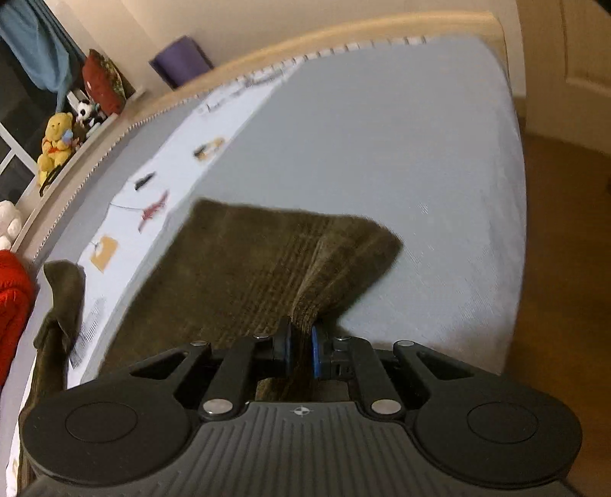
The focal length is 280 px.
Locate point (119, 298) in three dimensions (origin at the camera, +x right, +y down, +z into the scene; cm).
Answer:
(-22.2, 5.1, 29.4)

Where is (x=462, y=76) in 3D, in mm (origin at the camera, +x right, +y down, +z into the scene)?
(190, -214, 251)

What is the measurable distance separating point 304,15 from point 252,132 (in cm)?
79.2

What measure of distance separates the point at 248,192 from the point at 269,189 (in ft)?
0.08

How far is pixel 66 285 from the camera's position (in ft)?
1.14

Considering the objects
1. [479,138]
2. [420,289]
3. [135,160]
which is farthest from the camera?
[135,160]

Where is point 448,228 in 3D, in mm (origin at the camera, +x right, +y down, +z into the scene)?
(92, -18, 165)

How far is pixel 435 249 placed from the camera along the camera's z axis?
0.16m

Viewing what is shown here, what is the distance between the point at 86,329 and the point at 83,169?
116.6 cm

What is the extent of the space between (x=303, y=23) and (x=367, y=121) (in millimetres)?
883

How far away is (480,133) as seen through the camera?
0.636 ft

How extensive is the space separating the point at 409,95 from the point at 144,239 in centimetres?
37.2

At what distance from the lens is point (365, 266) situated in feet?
0.50

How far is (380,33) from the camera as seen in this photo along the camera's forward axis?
389 mm

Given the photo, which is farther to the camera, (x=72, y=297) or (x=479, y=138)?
(x=72, y=297)

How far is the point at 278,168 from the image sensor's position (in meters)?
0.28

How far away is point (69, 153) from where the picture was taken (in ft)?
3.37

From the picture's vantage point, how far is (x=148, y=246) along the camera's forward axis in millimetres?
324

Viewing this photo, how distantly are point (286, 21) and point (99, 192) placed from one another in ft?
2.91

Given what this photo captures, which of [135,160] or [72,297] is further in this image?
[135,160]

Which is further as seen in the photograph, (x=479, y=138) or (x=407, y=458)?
(x=479, y=138)

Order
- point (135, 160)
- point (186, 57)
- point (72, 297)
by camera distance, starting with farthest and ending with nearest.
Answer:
point (186, 57) → point (135, 160) → point (72, 297)

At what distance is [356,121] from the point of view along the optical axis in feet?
0.90
